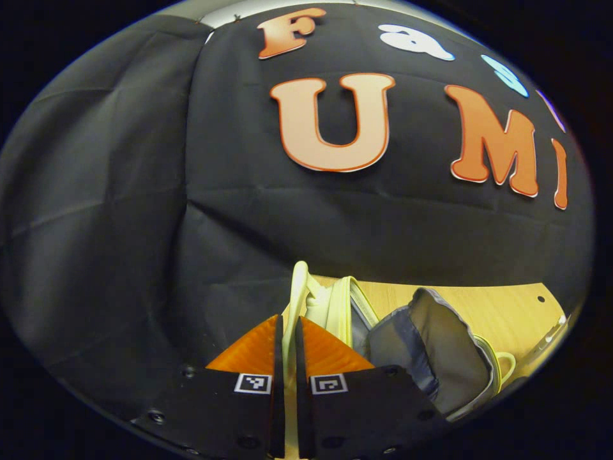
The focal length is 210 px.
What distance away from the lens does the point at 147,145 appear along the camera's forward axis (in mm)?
464

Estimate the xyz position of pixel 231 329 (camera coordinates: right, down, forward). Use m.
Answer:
(-0.299, 0.464, 0.705)

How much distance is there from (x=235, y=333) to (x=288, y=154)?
78.4cm

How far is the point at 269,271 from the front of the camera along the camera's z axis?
2.402 ft

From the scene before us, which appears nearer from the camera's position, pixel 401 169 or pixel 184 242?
pixel 401 169

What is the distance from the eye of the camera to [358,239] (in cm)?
61.3

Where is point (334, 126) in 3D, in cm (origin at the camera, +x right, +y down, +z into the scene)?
(7.9, -30.1, 46.3)

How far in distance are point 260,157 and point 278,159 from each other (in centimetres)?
5.6

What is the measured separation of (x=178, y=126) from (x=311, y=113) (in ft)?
1.614

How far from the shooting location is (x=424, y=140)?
41.0 cm

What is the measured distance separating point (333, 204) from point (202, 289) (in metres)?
0.599

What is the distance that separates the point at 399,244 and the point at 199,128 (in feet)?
2.524

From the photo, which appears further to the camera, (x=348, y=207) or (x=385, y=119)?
(x=348, y=207)

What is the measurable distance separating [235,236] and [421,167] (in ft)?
2.111

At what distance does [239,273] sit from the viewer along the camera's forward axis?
2.332ft

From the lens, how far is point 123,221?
1.438 feet

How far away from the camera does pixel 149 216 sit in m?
0.524

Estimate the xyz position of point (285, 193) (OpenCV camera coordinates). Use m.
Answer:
(-0.060, -0.123, 0.591)

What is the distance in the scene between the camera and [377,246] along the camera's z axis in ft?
1.989

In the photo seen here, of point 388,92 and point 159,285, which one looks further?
point 159,285

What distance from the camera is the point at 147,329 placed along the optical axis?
19.12 inches
